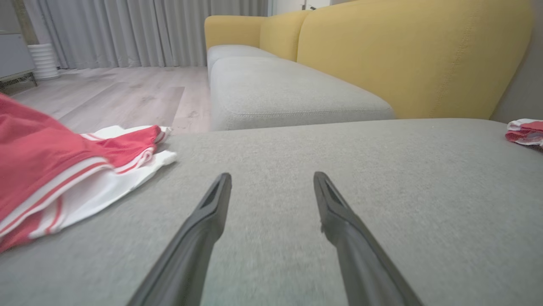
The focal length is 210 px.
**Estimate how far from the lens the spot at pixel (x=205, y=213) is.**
77 mm

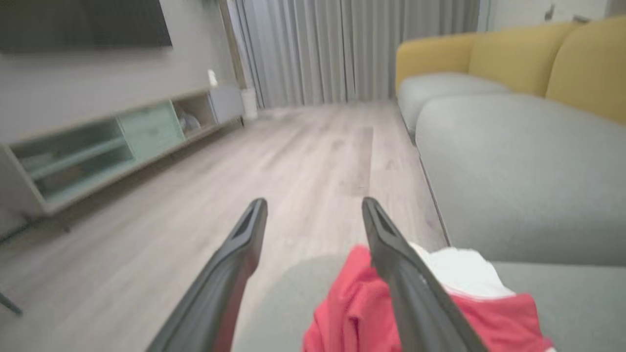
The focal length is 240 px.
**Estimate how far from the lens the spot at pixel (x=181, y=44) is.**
2248 mm

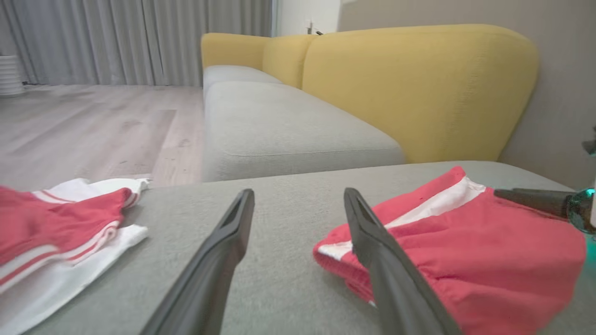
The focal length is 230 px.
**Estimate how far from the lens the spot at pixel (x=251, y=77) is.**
1608 mm

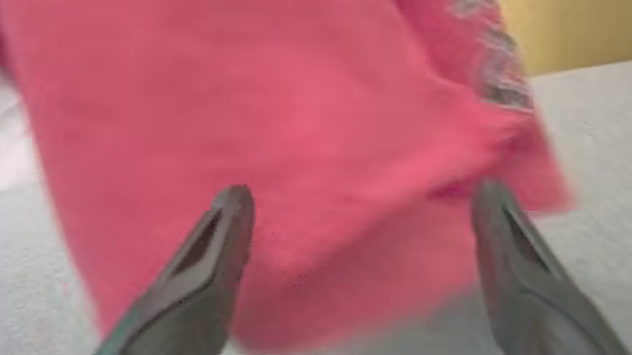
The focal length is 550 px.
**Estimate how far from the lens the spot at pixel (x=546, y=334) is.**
74 mm

